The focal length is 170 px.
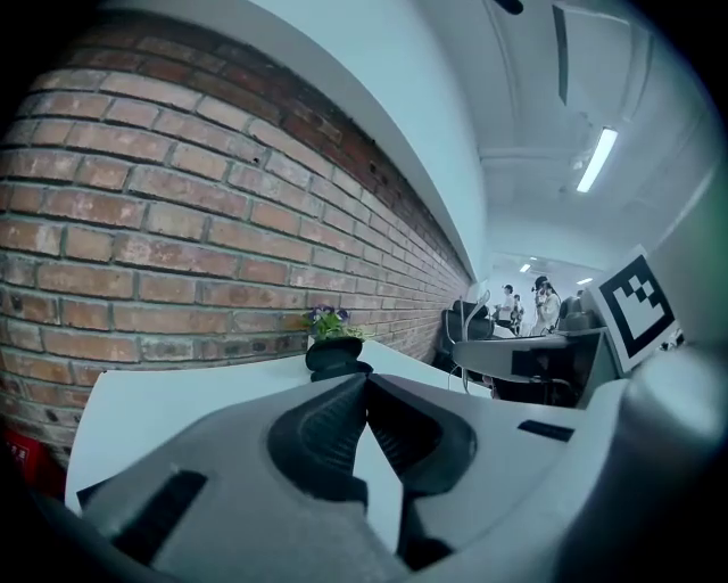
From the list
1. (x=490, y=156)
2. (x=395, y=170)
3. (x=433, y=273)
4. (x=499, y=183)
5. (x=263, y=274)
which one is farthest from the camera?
(x=499, y=183)

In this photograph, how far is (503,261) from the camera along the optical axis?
2.948 meters

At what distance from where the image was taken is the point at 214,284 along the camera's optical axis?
0.268 m

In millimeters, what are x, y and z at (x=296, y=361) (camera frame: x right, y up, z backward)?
(-178, -186, -412)

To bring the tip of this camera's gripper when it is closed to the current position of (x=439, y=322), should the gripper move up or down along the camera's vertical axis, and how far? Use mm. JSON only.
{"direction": "down", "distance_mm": 273}

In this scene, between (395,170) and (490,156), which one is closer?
(395,170)

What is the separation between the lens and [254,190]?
0.287 m

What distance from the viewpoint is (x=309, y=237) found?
413 millimetres

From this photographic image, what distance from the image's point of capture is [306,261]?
1.376ft

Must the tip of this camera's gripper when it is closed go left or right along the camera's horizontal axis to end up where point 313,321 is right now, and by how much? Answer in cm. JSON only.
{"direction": "left", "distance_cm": 13.5}

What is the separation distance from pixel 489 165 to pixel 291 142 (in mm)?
2613

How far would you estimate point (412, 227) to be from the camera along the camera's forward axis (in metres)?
0.809

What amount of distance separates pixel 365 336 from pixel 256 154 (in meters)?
0.669

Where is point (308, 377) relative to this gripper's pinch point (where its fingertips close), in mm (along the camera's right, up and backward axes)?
(-136, -147, -251)

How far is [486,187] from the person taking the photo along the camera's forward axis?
231.3 centimetres

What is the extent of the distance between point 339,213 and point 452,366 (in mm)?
1350

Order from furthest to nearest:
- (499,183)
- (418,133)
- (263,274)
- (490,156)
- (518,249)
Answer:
1. (518,249)
2. (499,183)
3. (490,156)
4. (418,133)
5. (263,274)

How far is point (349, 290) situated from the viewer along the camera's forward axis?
1.843 feet

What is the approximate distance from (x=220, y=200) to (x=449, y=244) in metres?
1.545

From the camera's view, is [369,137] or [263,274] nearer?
[263,274]

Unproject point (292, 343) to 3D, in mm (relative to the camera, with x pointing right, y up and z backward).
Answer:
(-193, -142, -431)

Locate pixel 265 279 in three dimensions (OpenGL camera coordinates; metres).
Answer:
(-0.218, 0.024, -0.348)

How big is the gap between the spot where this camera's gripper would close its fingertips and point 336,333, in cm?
32.9

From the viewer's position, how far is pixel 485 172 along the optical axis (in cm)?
203.2

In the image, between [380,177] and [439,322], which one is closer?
[380,177]

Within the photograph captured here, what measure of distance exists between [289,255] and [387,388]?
1.241 feet

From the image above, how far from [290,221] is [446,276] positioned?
4.774 ft
